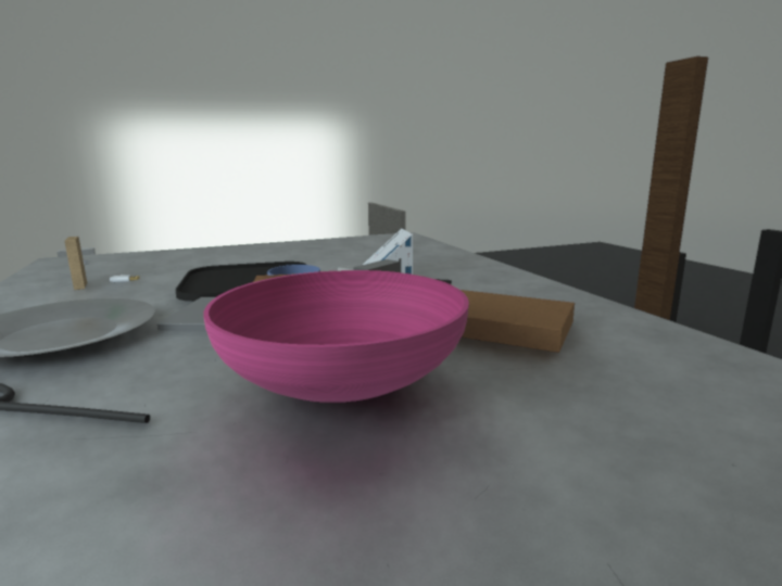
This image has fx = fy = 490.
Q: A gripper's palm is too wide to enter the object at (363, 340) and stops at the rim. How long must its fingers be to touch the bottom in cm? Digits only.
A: 6.5
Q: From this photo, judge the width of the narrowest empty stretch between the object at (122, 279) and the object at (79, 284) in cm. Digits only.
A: 3.2
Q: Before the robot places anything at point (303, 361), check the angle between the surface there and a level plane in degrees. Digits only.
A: 82
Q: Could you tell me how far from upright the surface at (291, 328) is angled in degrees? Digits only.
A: 50
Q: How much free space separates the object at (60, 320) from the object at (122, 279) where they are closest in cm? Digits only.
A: 15.4
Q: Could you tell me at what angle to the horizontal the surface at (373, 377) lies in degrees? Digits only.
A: 65
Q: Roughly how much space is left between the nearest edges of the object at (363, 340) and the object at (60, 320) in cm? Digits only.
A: 14.4
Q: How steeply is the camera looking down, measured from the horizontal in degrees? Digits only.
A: 16
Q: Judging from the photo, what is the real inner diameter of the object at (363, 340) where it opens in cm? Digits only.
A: 20.9
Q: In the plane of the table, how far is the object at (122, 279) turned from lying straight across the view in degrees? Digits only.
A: 9
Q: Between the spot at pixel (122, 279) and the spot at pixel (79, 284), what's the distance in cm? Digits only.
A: 5.8
